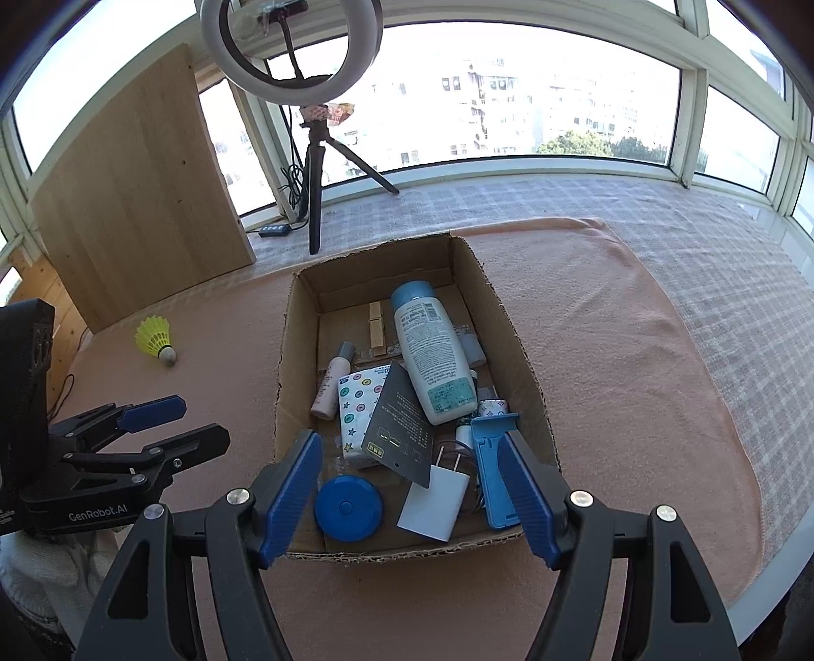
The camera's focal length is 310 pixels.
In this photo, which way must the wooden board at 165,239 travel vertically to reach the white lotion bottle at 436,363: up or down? Down.
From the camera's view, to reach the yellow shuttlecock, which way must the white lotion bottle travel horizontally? Left.
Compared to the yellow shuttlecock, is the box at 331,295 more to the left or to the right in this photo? Right.
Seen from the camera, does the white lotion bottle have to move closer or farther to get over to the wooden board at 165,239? Farther.
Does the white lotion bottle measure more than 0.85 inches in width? Yes.
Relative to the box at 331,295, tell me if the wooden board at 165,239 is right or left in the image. Left.
